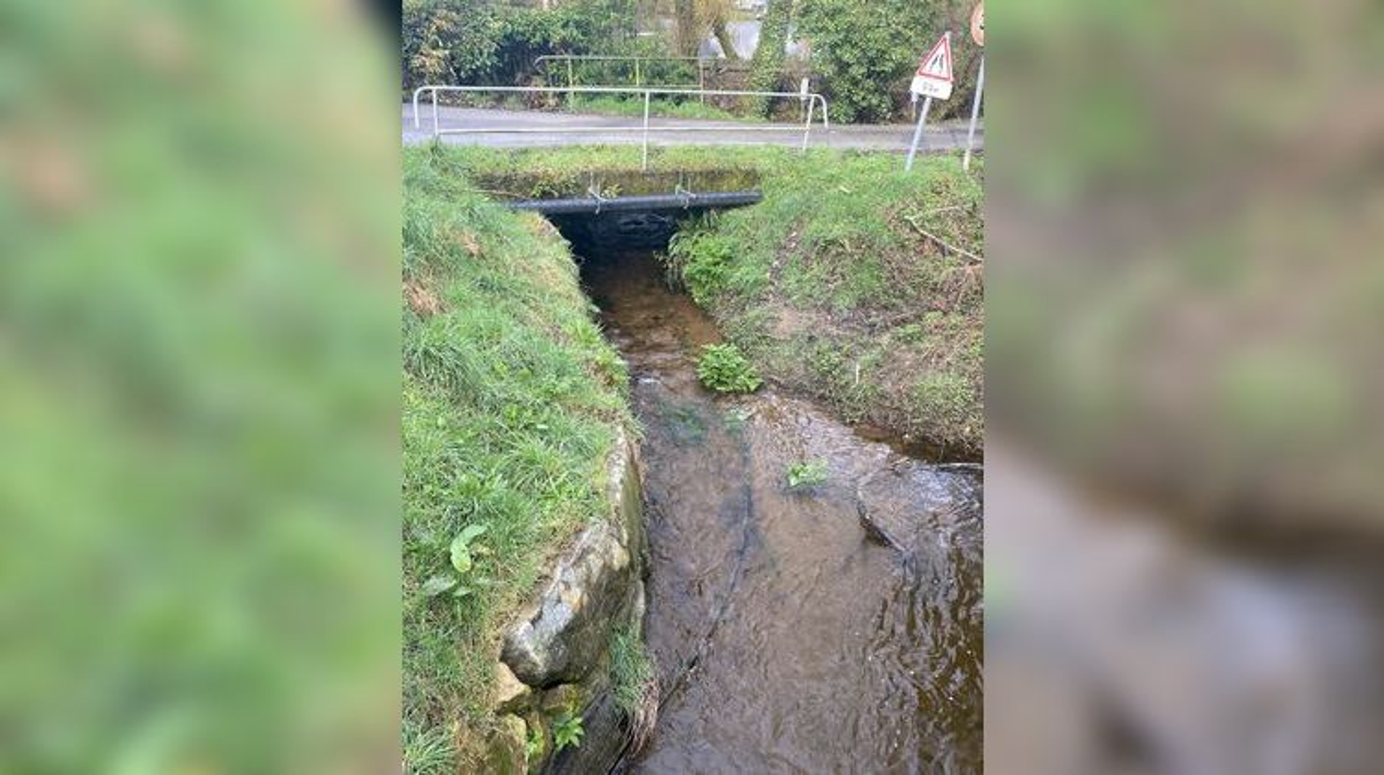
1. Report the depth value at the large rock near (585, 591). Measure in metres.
It's 4.57 m away.
